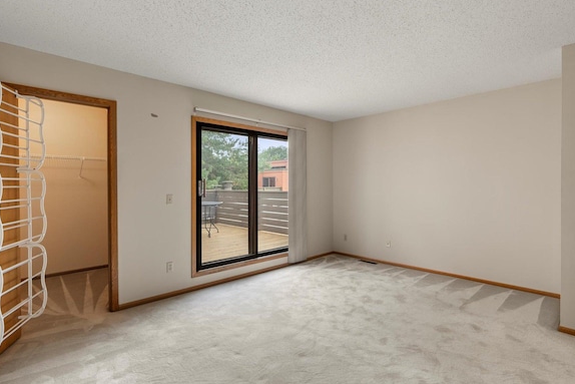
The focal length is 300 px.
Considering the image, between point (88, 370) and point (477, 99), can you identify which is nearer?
point (88, 370)

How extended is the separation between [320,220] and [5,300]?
416cm

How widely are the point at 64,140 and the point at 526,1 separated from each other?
217 inches

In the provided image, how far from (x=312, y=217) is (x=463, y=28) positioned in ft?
11.7

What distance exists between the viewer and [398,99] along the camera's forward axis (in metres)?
4.22

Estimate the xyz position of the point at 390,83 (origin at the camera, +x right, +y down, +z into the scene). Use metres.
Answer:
(1.21, -1.27, 3.56)

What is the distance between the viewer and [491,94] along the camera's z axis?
151 inches

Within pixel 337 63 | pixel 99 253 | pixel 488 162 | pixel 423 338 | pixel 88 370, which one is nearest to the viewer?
pixel 88 370

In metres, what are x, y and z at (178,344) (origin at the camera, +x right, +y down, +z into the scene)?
(-0.87, 1.22, 2.44)

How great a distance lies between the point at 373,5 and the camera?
2013 millimetres

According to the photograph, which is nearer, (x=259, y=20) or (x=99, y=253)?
(x=259, y=20)

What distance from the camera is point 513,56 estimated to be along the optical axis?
282cm

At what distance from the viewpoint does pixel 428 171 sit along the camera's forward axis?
4.47 metres

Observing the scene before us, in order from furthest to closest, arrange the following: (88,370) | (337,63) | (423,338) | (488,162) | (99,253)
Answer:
(99,253) → (488,162) → (337,63) → (423,338) → (88,370)

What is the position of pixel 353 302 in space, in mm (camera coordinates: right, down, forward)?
(712, 1193, 3288)

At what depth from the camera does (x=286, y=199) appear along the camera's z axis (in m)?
5.07

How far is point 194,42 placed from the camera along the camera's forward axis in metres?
2.55

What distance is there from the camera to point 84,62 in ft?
9.71

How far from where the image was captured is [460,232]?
4.16 meters

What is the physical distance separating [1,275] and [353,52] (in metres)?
3.13

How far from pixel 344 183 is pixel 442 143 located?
1770 millimetres

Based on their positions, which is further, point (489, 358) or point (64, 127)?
point (64, 127)

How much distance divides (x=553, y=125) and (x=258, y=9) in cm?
350
